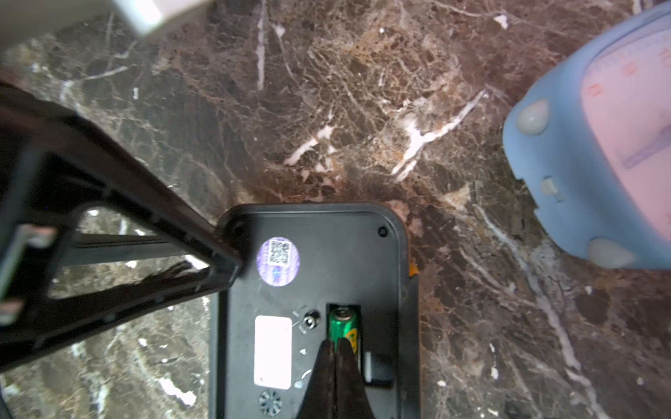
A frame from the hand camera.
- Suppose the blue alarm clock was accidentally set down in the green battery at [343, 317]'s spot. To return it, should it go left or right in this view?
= right
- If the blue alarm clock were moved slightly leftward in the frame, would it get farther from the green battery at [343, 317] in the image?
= no
